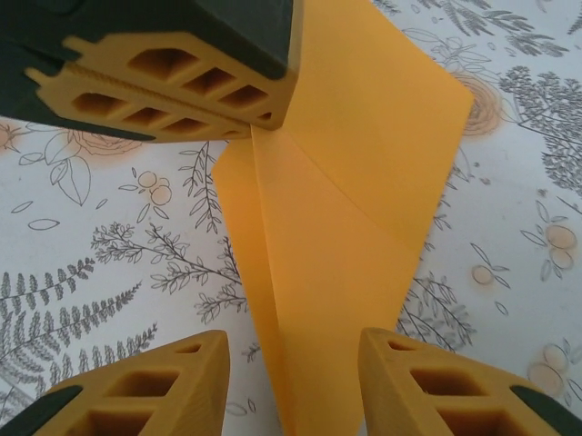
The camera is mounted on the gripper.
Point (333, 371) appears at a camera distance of 13 cm.
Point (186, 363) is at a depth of 7 cm.
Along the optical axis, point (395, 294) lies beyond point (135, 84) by 7 cm.
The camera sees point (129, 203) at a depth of 16 cm.
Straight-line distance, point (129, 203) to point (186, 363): 10 cm.
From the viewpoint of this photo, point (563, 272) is 15 cm away.
